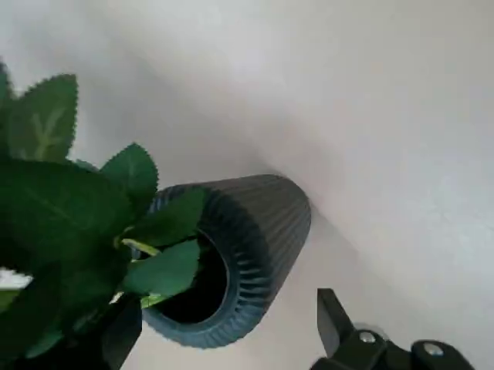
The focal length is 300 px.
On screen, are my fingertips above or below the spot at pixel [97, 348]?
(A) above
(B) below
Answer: A
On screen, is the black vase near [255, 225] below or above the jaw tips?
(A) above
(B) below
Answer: A
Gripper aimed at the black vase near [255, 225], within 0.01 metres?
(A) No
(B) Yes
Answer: A
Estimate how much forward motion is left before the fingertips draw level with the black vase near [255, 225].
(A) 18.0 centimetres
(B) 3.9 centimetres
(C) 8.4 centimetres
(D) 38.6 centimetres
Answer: B
